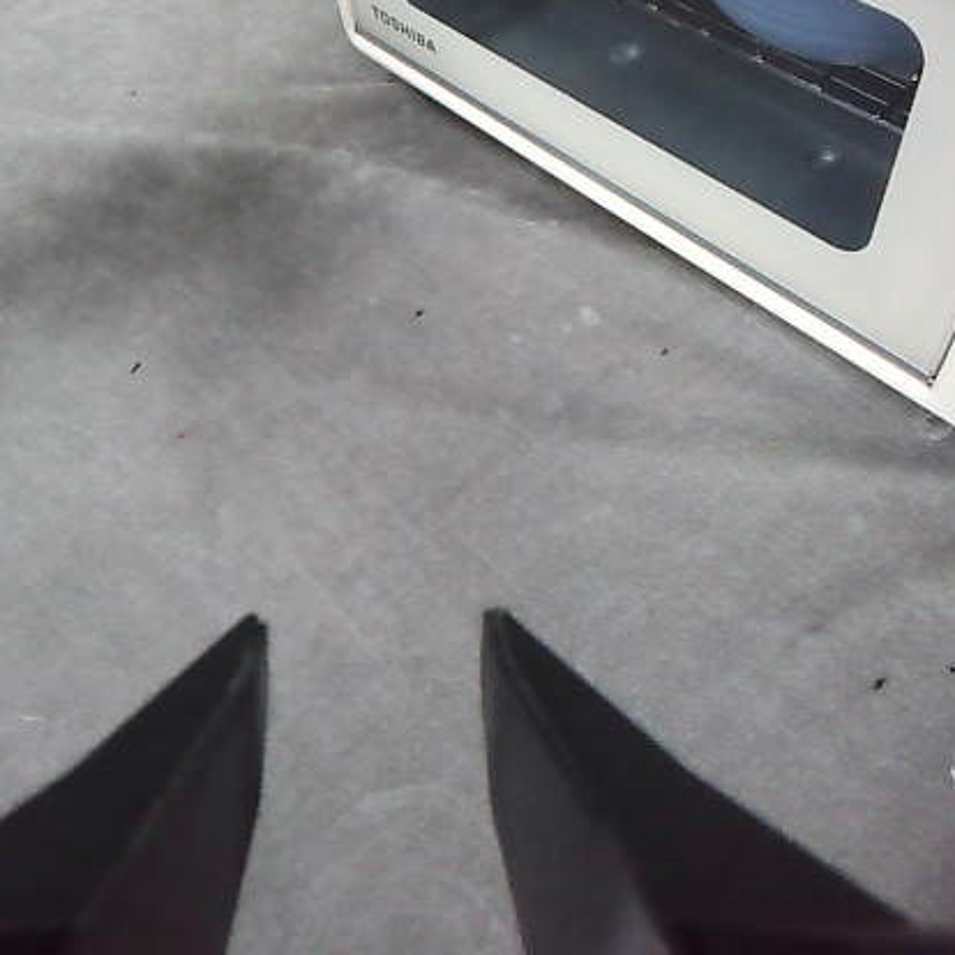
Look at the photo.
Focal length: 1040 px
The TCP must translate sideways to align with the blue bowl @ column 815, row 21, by 11.9 centimeters right.
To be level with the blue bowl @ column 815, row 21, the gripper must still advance 19.3 centimeters.
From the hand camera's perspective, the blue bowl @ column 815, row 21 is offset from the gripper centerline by 6.5 centimeters up.
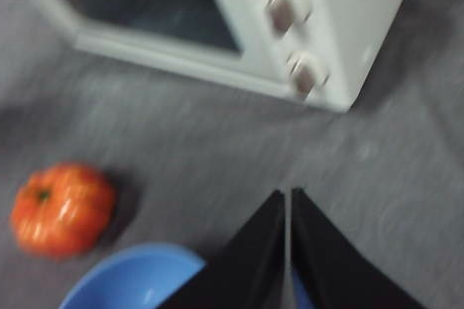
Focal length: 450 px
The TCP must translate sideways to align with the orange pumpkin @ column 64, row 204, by 18.5 centimeters left.
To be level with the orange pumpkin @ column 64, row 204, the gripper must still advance 21.4 centimeters.
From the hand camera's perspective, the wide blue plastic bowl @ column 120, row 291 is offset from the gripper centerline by 19.5 centimeters down.
